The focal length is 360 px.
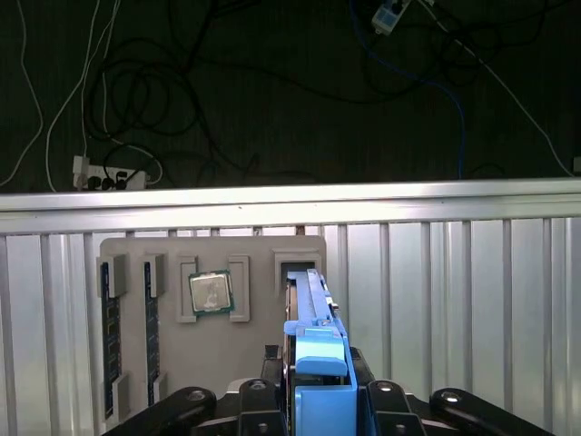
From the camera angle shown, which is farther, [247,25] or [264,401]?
[247,25]

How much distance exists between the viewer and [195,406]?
96mm

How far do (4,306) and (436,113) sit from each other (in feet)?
4.024

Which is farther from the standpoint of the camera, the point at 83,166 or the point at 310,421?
the point at 83,166

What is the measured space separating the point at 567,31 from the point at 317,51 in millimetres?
841

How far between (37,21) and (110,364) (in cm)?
132.7

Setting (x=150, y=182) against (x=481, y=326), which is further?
(x=150, y=182)

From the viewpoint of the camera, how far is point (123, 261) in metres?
0.321

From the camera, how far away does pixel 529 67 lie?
118.9 centimetres

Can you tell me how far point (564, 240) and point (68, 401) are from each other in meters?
0.504

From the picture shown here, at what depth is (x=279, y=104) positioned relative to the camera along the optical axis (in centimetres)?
117.5

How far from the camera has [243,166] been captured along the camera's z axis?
1.177 meters

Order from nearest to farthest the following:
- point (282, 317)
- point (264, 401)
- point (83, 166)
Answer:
point (264, 401) < point (282, 317) < point (83, 166)

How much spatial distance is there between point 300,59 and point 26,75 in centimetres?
89.4

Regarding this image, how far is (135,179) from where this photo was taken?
116.8cm

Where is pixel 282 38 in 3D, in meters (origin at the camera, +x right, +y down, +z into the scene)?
(-0.026, -0.603, 1.169)

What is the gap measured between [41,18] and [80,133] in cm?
39.2

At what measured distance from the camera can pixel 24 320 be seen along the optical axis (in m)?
0.334

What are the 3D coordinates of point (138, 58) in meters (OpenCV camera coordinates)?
(-0.496, -0.535, 1.160)

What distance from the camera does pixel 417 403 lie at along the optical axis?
0.106 m

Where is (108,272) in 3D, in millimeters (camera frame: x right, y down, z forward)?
(-156, 42, 306)

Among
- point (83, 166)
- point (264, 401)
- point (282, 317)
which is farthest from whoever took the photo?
point (83, 166)

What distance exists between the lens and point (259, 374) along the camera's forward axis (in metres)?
0.332
